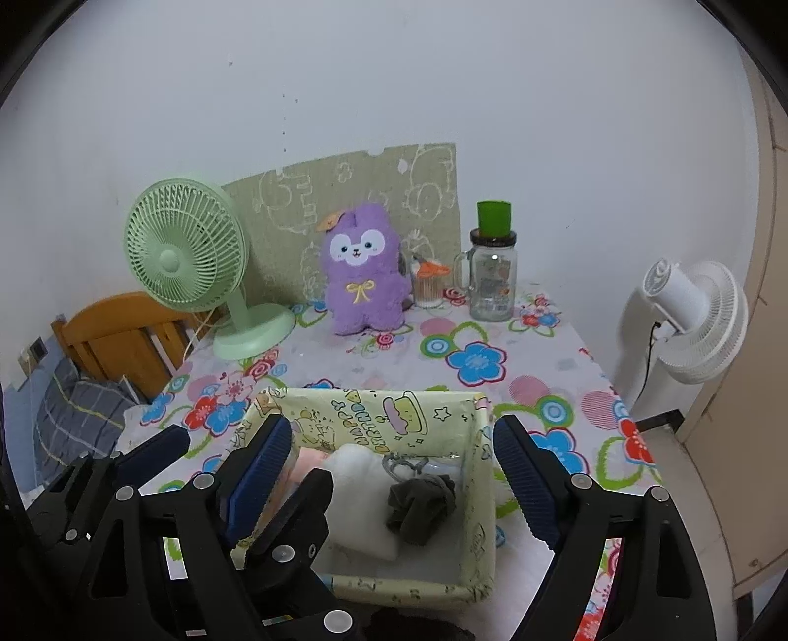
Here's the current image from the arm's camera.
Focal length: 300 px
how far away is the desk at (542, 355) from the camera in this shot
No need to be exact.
The depth is 38 centimeters.
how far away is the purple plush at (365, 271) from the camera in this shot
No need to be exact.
The depth is 45 centimeters.
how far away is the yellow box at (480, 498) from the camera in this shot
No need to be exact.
The depth is 15 centimeters.
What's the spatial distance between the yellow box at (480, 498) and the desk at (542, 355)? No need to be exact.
Roughly 28 centimeters in a straight line.
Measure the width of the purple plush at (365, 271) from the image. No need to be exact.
12 centimeters
